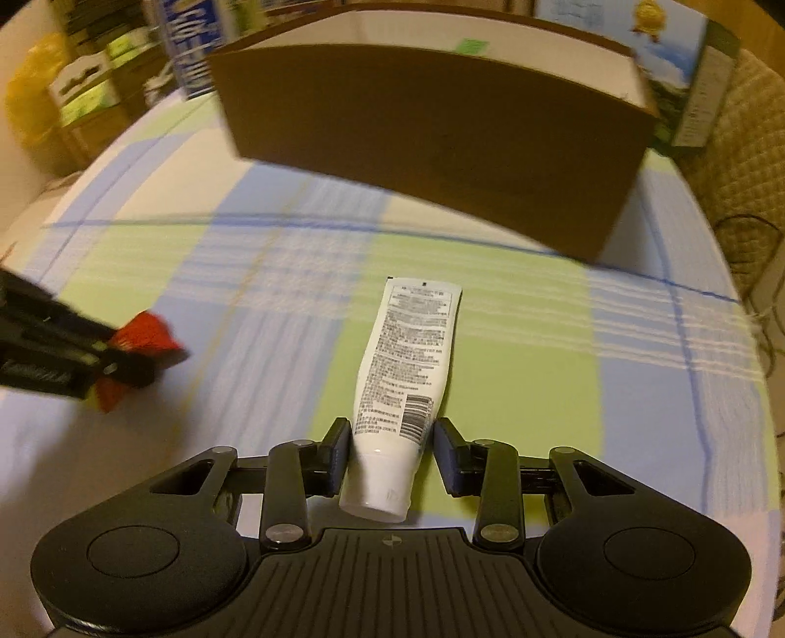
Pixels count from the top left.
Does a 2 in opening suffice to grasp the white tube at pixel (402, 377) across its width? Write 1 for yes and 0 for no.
1

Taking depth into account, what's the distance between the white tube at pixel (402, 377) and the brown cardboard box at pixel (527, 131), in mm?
About 150 mm

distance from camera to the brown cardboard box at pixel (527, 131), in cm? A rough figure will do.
About 17 cm

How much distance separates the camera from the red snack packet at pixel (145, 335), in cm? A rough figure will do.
About 18 cm

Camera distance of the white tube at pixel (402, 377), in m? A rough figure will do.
About 0.16 m

